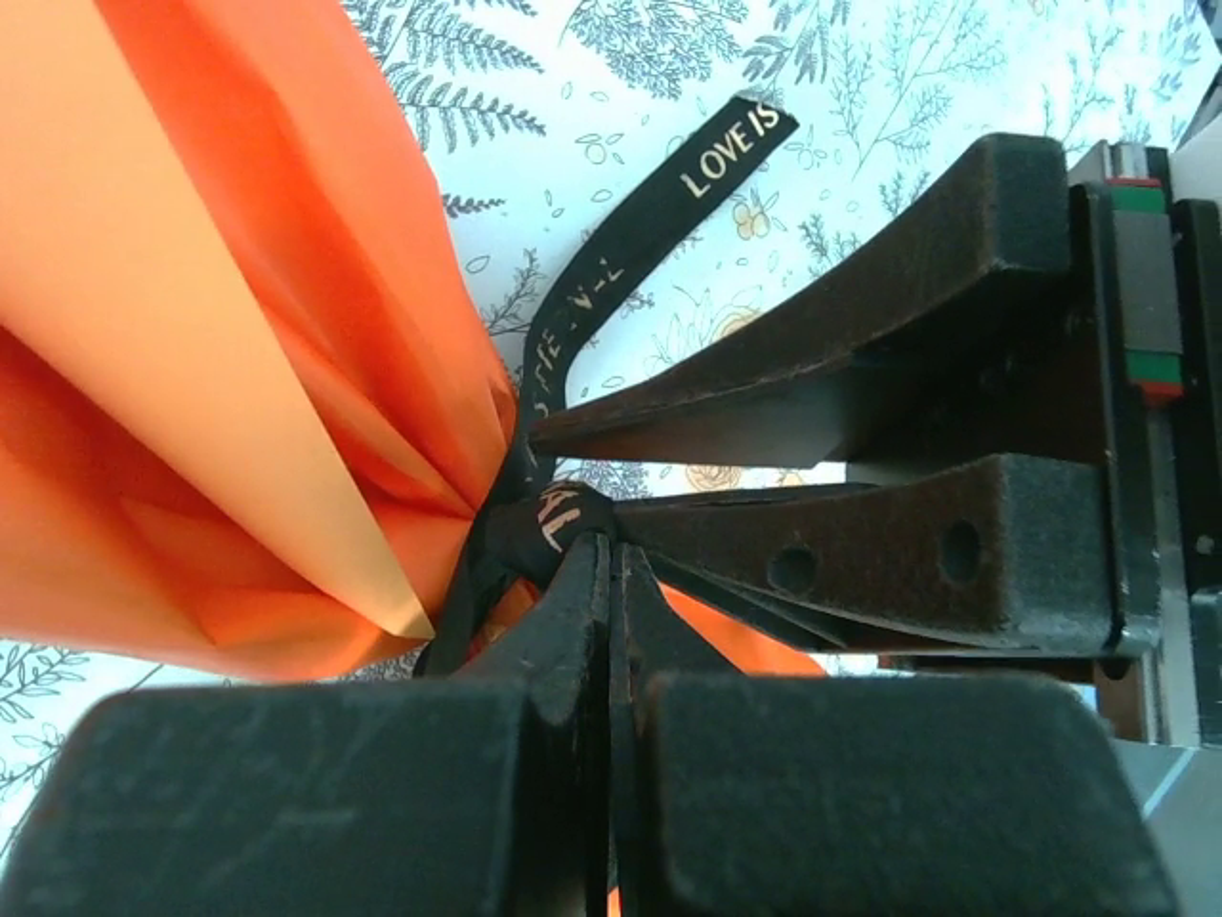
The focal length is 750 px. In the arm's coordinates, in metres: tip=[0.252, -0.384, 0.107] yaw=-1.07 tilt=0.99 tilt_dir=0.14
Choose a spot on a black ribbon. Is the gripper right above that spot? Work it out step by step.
Black ribbon: pixel (524, 530)
Going straight down, the gripper lands at: (470, 529)
Offset right in the image ~ -0.010 m, ignoring height (the point only appears right of the landing spot because of the viewpoint)
Offset up in the image ~ 0.004 m
Image right, in the arm's axes = (cos(yaw), sin(yaw)) = (cos(-1.07), sin(-1.07)) = (0.480, -0.877)
Image up, in the arm's axes = (-sin(yaw), cos(yaw)) = (0.877, 0.480)
Move = offset right * image right + offset up * image up = -0.010 * (0.480, -0.877) + 0.004 * (0.877, 0.480) = (-0.001, 0.011) m
New position = tip + move = (0.252, -0.384) + (-0.001, 0.011) = (0.251, -0.373) m
Distance to move = sqrt((-0.001)**2 + 0.011**2) = 0.011 m
Lined up (within 0.02 m)? 0.011 < 0.02, so yes
